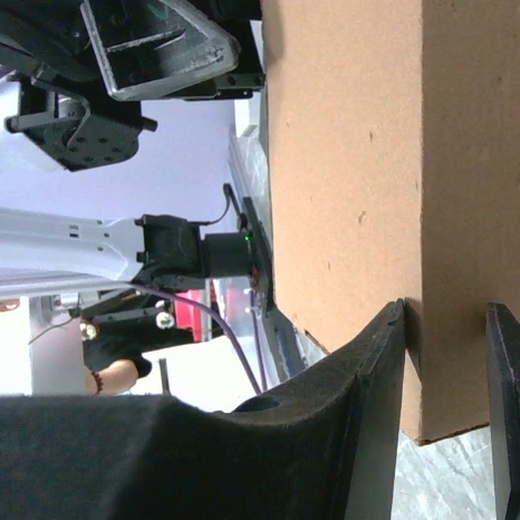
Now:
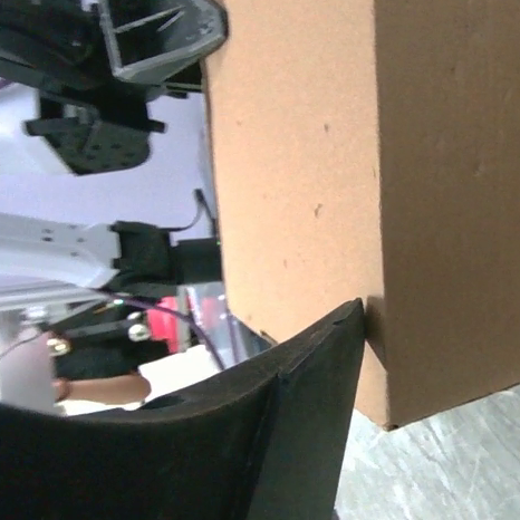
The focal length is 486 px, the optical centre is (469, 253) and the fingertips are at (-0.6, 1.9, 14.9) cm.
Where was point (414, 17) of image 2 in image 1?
[462, 26]
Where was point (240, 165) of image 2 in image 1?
[288, 166]
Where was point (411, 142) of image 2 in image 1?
[454, 154]
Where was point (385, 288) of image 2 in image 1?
[423, 301]
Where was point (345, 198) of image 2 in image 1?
[388, 207]
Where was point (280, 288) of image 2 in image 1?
[324, 291]
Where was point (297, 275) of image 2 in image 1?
[340, 279]
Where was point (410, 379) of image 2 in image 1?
[443, 394]
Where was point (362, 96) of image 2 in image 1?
[406, 106]
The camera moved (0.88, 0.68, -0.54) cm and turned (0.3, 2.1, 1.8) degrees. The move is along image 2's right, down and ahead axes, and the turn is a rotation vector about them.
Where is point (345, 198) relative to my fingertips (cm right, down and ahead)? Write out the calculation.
Same point in image 1: (388, 207)
Lens distortion: small
With the camera's turn undone = (388, 207) rotated by (-0.3, -2.1, -1.8) degrees = (368, 212)
Parallax in x = 368 − 345 = 23 px
Pixels from centre = 368 − 469 = -101 px
Depth = (focal length × move right − pixels from centre × move ahead) / parallax = (486 × 0.88 − (-101) × (-0.54)) / 23 = (427.68 − 54.54) / 23 = 373.14 / 23 = 16.2 cm
Right of the camera = (x − centre x) × depth / focal length = (345 − 469) × 16.2 / 486 = -4.1 cm
Down from the camera = (y − centre y) × depth / focal length = (198 − 253) × 16.2 / 486 = -1.8 cm
Offset = (right, down, depth) − fingertips = (-4.1, -1.8, 16.2) − (-0.6, 1.9, 14.9) = (-3.5, -3.7, 1.3) cm
Between the fingers? no
